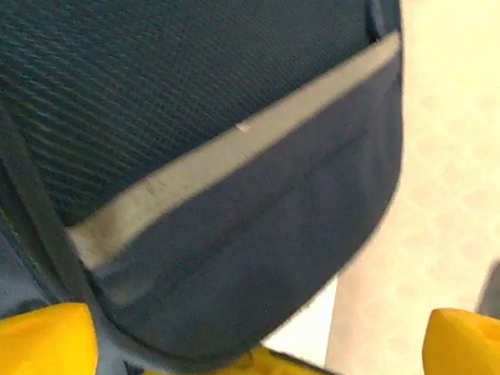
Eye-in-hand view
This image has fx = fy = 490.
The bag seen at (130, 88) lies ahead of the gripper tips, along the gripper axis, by 5 centimetres.
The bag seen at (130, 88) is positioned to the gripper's left.
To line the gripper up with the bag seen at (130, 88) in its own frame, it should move 3 centimetres left and 3 centimetres up.
